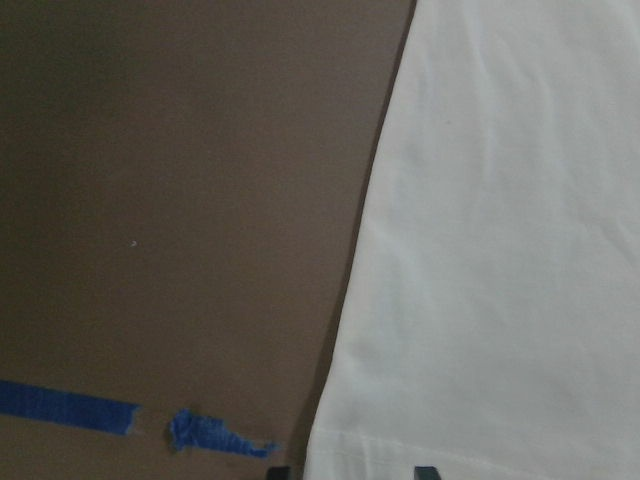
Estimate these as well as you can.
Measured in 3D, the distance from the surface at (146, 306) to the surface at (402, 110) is 121 millimeters.
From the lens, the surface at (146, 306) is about 159 millimeters away.
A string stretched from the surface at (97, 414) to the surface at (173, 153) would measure 92 millimeters.
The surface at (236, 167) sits 170 millimeters from the camera.
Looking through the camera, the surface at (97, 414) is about 152 millimeters away.
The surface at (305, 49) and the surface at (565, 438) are 183 millimeters apart.
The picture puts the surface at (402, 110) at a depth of 184 millimeters.
